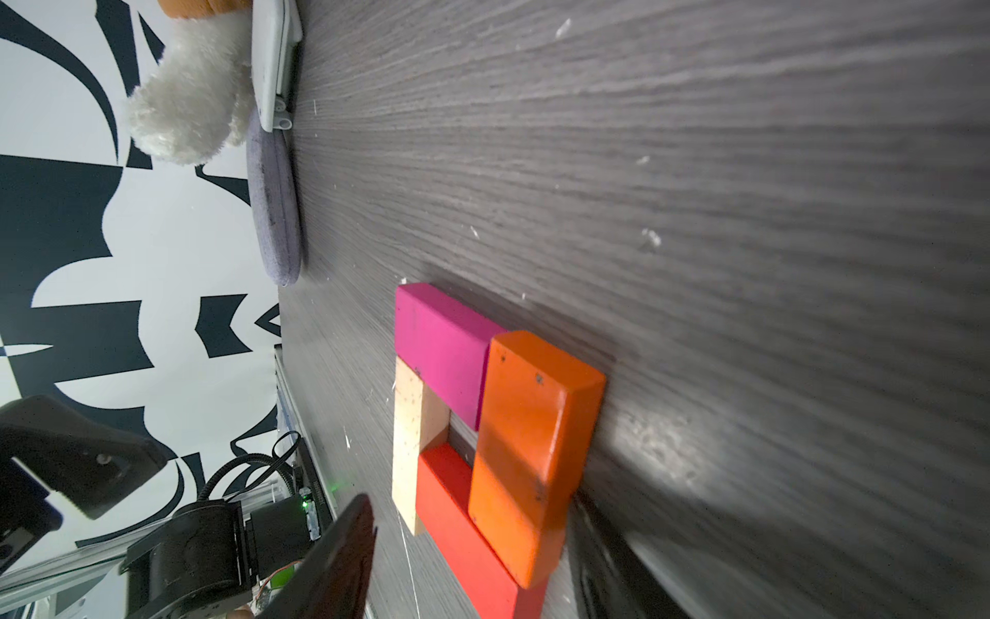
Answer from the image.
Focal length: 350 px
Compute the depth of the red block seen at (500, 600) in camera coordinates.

approximately 10.5 cm

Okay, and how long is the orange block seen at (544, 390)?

approximately 6.1 cm

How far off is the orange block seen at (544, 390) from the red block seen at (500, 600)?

approximately 6.9 cm

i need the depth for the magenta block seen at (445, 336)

approximately 11.5 cm

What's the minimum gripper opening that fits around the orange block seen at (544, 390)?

approximately 3.1 cm

